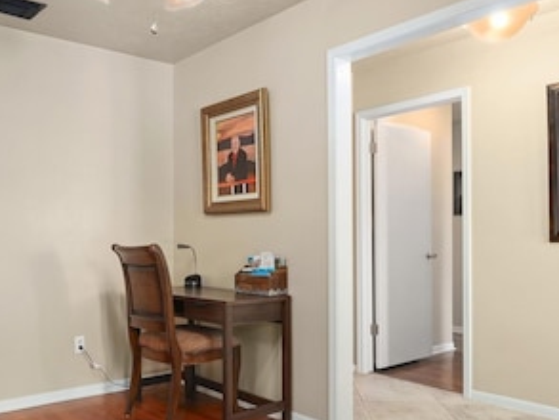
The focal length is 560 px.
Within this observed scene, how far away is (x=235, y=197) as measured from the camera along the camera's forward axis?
12.4 ft

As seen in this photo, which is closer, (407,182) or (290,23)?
(290,23)

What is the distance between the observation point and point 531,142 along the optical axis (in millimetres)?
3814

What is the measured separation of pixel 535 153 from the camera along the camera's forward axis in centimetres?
379

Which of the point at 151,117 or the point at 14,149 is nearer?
the point at 14,149

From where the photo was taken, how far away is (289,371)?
3.25 m

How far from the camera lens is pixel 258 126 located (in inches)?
141

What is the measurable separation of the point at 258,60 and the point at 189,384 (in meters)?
2.22

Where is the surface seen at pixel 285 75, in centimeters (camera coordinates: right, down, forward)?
(1, -80, 346)

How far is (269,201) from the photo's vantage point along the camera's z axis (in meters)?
3.53

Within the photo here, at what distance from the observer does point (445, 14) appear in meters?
2.70

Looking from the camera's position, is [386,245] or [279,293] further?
[386,245]

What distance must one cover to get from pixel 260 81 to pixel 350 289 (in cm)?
143

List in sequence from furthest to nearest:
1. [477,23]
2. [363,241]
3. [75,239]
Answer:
[363,241], [75,239], [477,23]

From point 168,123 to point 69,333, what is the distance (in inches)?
70.7

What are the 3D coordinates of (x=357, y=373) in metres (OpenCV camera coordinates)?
(0.62, 1.36, 4.64)

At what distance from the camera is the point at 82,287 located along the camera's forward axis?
3767 millimetres

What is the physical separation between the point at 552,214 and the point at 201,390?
2.60 metres

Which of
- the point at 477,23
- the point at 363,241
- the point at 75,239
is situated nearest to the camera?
the point at 477,23

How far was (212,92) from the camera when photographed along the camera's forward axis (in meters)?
4.01

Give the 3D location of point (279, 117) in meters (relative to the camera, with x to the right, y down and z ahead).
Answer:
(-0.02, -0.56, 3.49)

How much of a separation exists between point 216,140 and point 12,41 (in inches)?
58.8

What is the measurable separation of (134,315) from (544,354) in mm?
2564
